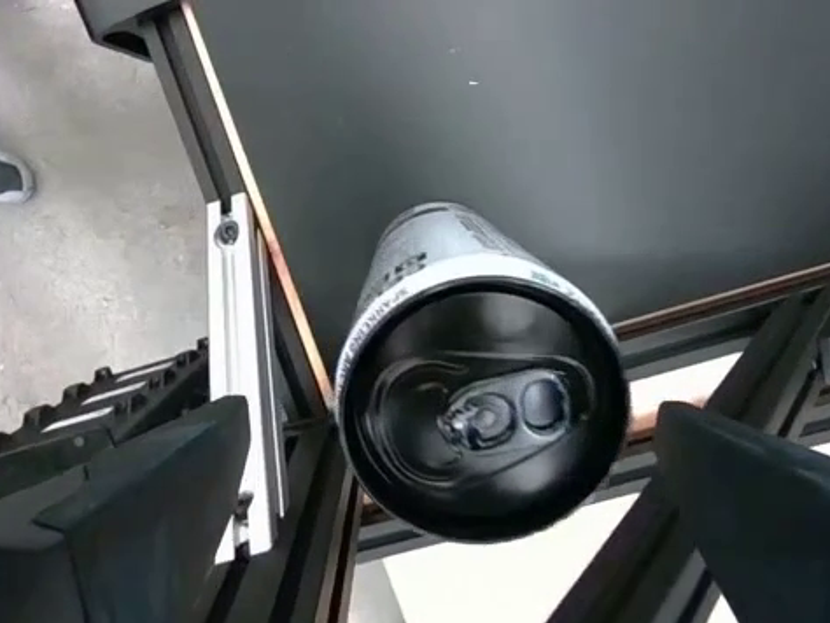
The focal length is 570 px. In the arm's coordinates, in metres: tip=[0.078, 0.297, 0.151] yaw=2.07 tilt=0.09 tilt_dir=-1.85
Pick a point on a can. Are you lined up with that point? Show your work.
Can: pixel (482, 387)
Spot straight below the gripper: (454, 416)
Error right in the picture ≈ 0.005 m
Error up in the picture ≈ 0.007 m
Picture right, in the arm's axes = (cos(yaw), sin(yaw)) = (cos(2.07), sin(2.07)) = (-0.479, 0.878)
Picture up, in the arm's axes = (-sin(yaw), cos(yaw)) = (-0.878, -0.479)
Move = error right × picture right + error up × picture up = 0.005 × (-0.479, 0.878) + 0.007 × (-0.878, -0.479) = (-0.009, 0.001) m
Target = tip + move = (0.078, 0.297) + (-0.009, 0.001) = (0.069, 0.298) m
Length of the move = √((-0.009)² + 0.001²) = 0.009 m
Lined up (within 0.02 m)? 0.009 < 0.02, so yes
